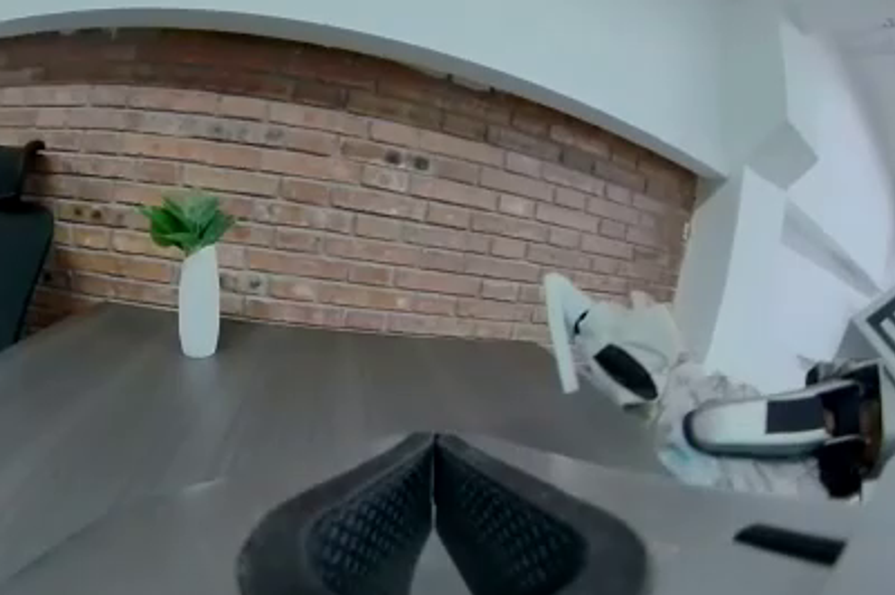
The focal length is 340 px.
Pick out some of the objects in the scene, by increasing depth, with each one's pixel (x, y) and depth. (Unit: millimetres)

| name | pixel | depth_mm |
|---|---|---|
| green leafy plant | [189, 224] | 493 |
| white vase | [200, 276] | 526 |

